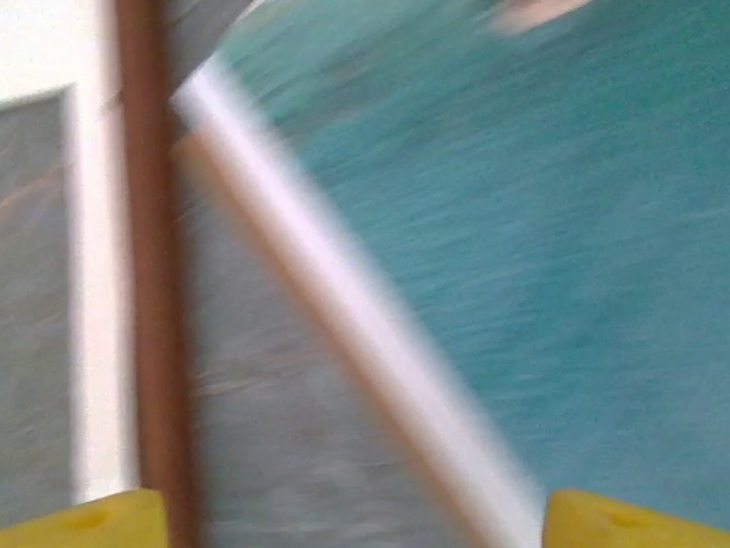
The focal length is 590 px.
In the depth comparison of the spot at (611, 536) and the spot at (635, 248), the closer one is the spot at (611, 536).
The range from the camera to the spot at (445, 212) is 175 millimeters.
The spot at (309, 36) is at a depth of 190 millimeters.
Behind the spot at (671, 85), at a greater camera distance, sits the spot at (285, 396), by 36 millimeters.
